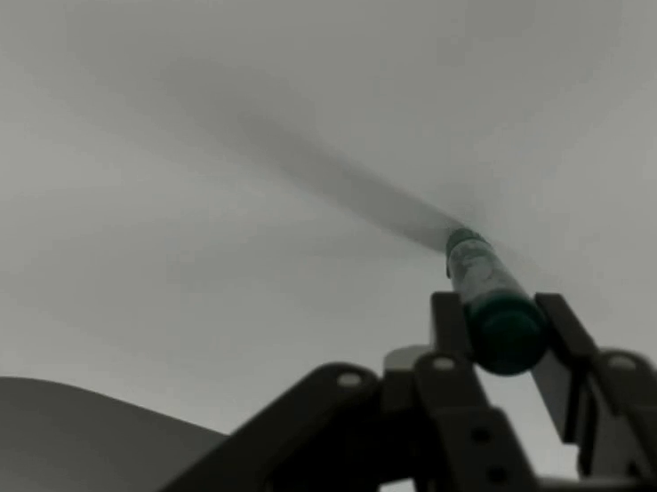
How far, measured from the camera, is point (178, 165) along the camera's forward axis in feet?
0.838

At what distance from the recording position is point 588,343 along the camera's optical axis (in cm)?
13.4

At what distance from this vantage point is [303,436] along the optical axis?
104mm

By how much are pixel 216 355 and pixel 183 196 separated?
0.085m

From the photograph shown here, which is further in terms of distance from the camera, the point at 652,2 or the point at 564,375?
the point at 652,2

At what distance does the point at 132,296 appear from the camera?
295 millimetres

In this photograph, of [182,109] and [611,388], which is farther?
[182,109]

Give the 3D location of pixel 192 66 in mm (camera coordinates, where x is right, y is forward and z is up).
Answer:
(-47, 233, 62)

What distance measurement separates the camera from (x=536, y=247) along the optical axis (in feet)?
0.849

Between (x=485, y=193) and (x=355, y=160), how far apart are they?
5.2cm

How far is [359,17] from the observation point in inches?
8.59

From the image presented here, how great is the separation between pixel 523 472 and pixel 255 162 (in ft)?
0.601

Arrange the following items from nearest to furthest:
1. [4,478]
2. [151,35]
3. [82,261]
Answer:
[151,35]
[82,261]
[4,478]

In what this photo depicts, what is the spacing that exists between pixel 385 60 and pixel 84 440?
3.112ft

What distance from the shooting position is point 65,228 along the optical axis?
0.278 meters

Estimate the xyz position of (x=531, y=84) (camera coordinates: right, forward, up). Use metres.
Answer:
(0.071, 0.223, 0.056)

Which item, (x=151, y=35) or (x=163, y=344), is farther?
(x=163, y=344)

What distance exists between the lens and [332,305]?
0.940 ft

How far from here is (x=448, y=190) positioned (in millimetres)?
249

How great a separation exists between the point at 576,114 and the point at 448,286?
0.087 m

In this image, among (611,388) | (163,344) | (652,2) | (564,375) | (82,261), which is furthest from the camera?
(163,344)

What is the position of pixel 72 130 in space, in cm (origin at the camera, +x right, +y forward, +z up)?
(-9.4, 25.2, 4.3)

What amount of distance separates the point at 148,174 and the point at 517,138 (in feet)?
0.461
